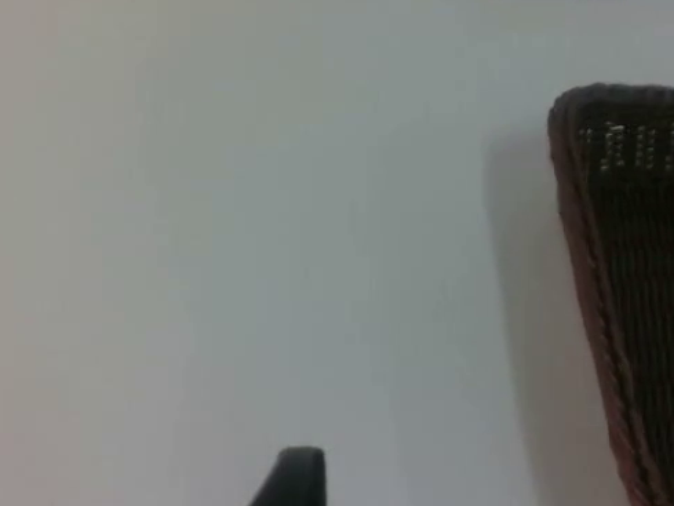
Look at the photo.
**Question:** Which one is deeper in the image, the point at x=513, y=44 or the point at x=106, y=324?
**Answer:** the point at x=513, y=44

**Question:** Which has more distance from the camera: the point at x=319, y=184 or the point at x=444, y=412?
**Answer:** the point at x=319, y=184

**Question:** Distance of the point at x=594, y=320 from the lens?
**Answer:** 0.436 m

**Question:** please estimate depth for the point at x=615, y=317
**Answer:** 0.433 m

